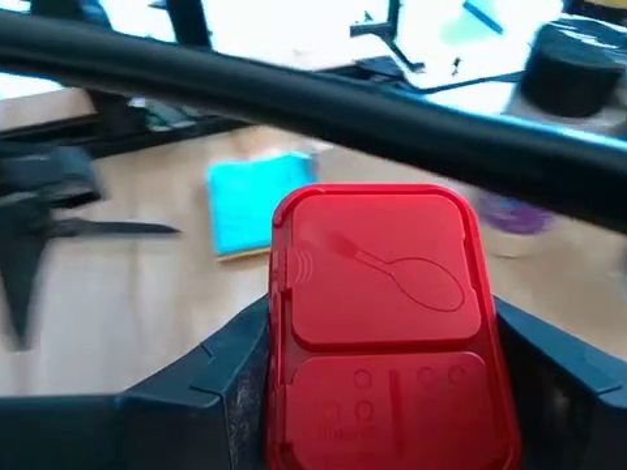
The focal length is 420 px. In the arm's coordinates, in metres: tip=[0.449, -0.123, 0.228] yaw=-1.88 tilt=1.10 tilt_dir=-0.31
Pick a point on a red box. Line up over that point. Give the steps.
Red box: at (380, 313)
Spot straight below the gripper: (380, 308)
Gap right in the picture ~ -0.002 m
Gap up in the picture ~ -0.014 m
Picture right, in the arm's axes = (cos(yaw), sin(yaw)) = (cos(-1.88), sin(-1.88)) = (-0.304, -0.953)
Picture up, in the arm's axes = (-sin(yaw), cos(yaw)) = (0.953, -0.304)
Move = gap right * picture right + gap up * picture up = -0.002 * (-0.304, -0.953) + (-0.014) * (0.953, -0.304) = (-0.013, 0.006) m
Target = tip + move = (0.449, -0.123) + (-0.013, 0.006) = (0.436, -0.117) m
Distance to move = sqrt((-0.013)**2 + 0.006**2) = 0.014 m
Lined up already (within 0.02 m)? 0.014 < 0.02, so yes
